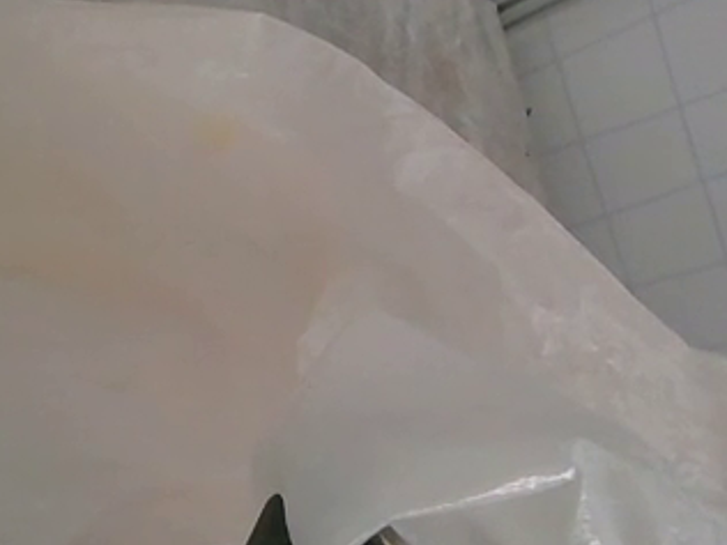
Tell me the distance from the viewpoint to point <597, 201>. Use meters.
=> 0.845 m
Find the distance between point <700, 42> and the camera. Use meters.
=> 0.807 m
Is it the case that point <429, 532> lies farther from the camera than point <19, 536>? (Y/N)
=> N
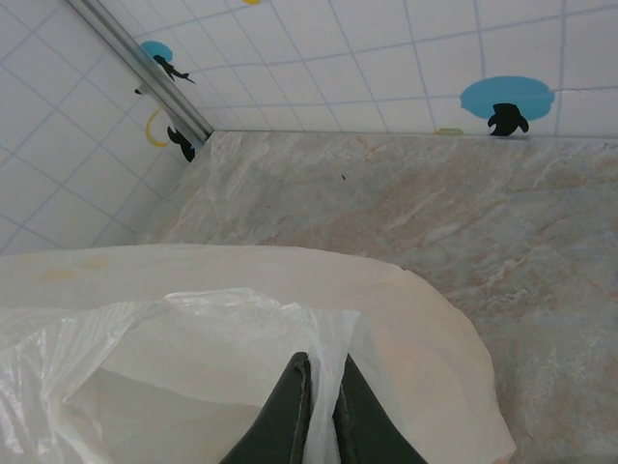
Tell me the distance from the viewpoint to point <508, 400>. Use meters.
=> 0.269 m
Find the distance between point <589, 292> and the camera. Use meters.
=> 0.281 m
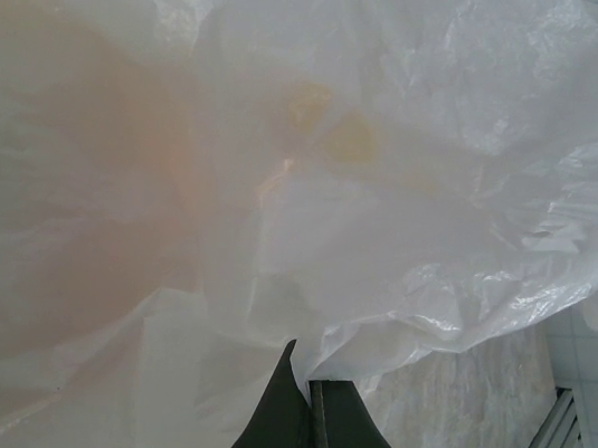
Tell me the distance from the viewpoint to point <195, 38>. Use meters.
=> 0.237 m
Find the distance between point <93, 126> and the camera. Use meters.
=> 0.218 m
